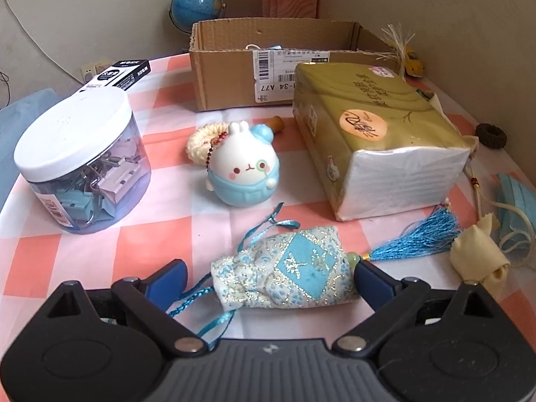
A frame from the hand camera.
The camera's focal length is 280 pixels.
Question: Would a hand coming straight in from the right edge of the frame pass the rabbit squishy's horizontal position before reaching the blue tassel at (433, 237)'s?
Answer: No.

Question: To guard the rabbit squishy against a sideways collision with the blue tassel, on which side of the rabbit squishy should a bumper go, left or right?
Answer: Right.

Question: In a coordinate system for this image where y increases upward, would the rabbit squishy get a higher y value than the blue tassel?
Answer: Yes.

